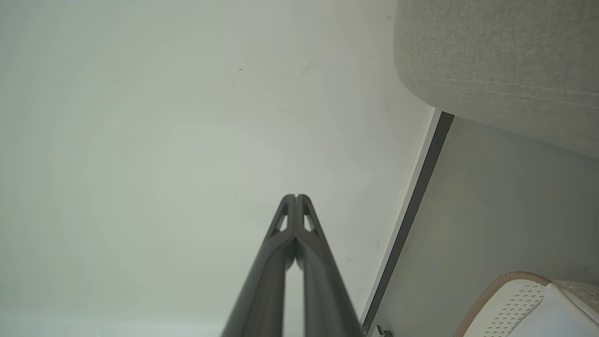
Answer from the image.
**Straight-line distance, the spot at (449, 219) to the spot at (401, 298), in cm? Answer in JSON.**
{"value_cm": 38.5}

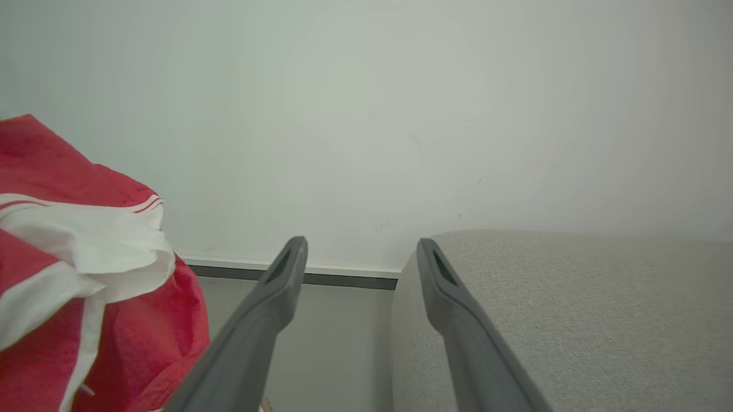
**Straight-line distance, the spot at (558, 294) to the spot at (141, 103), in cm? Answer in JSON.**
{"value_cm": 87.1}

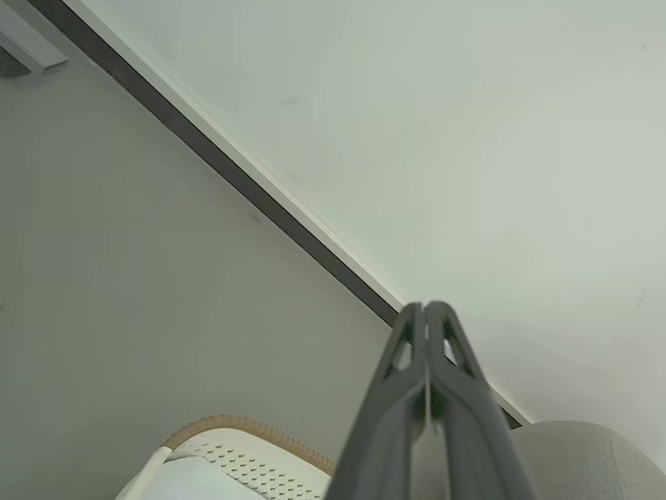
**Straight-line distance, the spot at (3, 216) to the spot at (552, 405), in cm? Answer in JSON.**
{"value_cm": 100.1}

